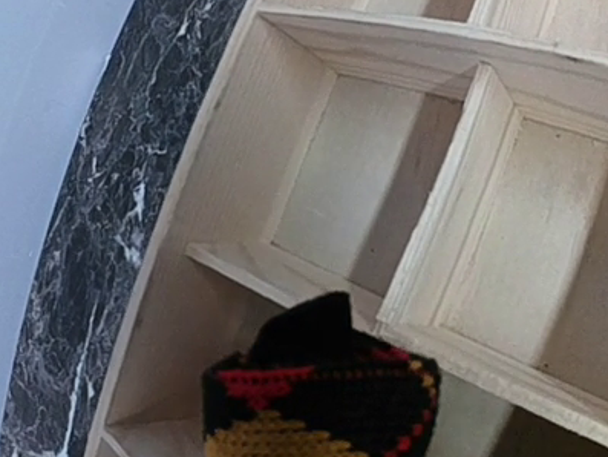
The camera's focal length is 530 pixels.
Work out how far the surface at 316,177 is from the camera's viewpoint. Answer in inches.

7.7 inches.

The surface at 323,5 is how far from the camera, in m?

I'd say 0.175 metres.

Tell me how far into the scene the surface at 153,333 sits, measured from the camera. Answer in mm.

Approximately 170 millimetres.

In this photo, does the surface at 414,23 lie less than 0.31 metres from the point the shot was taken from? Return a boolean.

true

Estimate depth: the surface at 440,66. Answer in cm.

It's 14.5 centimetres away.

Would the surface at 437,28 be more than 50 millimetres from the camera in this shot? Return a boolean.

true

